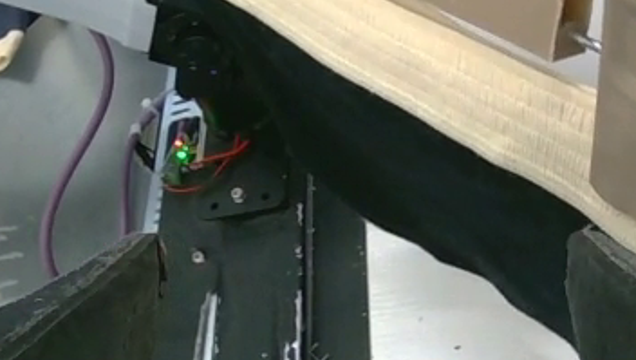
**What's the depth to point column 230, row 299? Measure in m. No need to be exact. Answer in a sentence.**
Point column 230, row 299 has a depth from the camera of 0.54 m.

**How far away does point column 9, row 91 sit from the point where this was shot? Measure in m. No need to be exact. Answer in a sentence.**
Measured from the camera, point column 9, row 91 is 0.76 m away.

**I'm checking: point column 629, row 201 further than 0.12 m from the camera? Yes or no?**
yes

